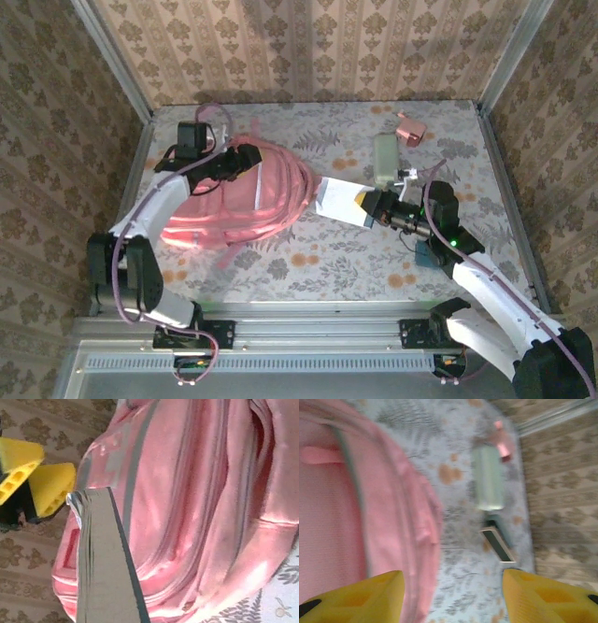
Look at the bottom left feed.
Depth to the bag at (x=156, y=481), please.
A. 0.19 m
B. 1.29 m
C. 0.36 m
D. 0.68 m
C.
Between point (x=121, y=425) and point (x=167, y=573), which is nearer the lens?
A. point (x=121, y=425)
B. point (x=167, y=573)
B.
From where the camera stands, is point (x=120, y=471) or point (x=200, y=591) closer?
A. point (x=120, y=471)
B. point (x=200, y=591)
B.
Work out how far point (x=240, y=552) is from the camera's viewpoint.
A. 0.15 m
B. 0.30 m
B.
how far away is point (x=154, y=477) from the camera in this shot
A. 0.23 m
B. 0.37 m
B.
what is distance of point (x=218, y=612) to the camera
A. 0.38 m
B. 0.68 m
A.
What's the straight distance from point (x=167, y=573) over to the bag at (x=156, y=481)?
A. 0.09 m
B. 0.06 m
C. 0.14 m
A.
